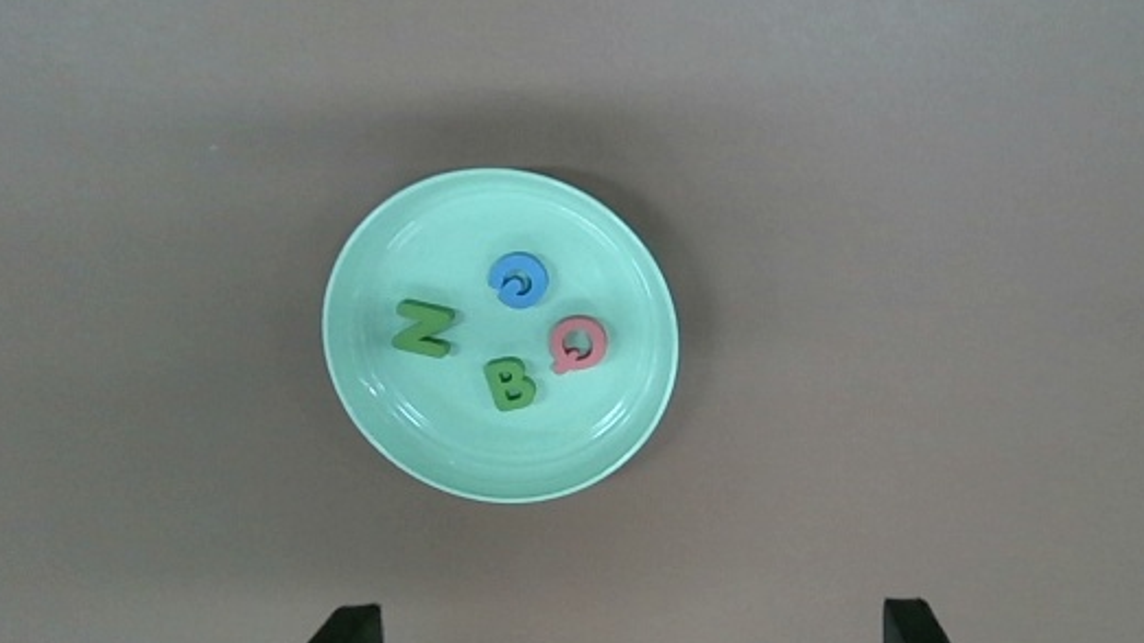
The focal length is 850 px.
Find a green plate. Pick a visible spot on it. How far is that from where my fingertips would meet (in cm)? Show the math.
Where the fingertips would meet: pixel (633, 615), depth ≈ 16.4 cm
Green plate: pixel (438, 353), depth ≈ 49.1 cm
Forward = object depth - fingertip depth = 49.1 - 16.4 = 32.7 cm
Right of the fingertips ≈ -13.5 cm
Down from the fingertips ≈ -3.3 cm
Total distance = √(forward² + right² + down²) = √(32.7² + (-13.5)² + (-3.3)²) = 35.5 cm
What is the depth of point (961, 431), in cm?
51.6
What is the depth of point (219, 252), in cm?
48.4
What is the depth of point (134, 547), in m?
0.541
